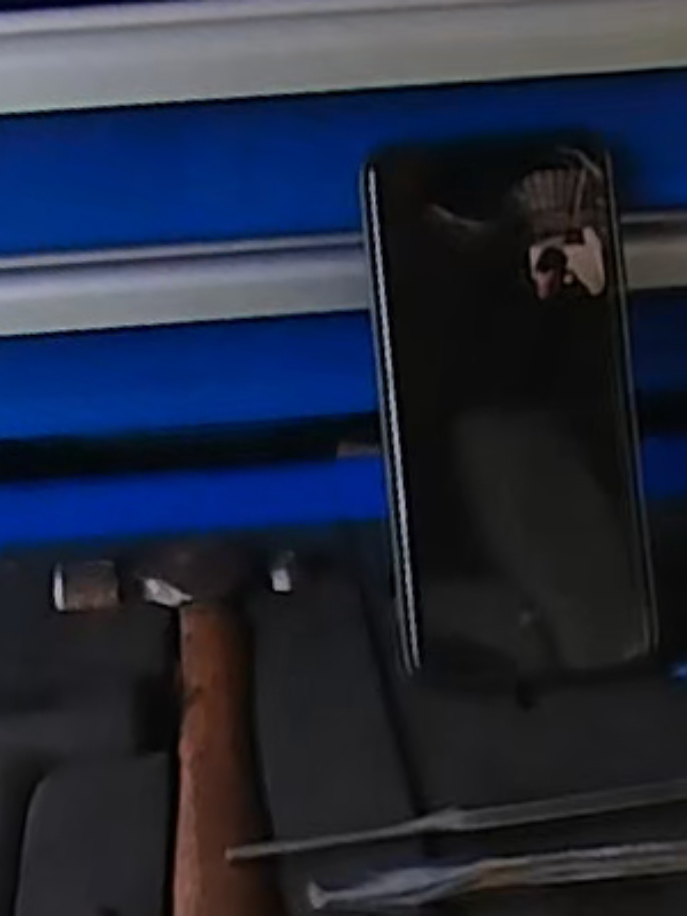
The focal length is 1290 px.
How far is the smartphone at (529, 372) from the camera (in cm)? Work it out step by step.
Edge pixels: (484, 140), (532, 673)
True size parallel to the image plane ≈ 16.6 cm
Size in the image = √((532 − 484)² + (673 − 140)²) = 535 px
Depth = focal length × true size / size in the image = 1290 × 16.6 / 535 = 40.0 cm
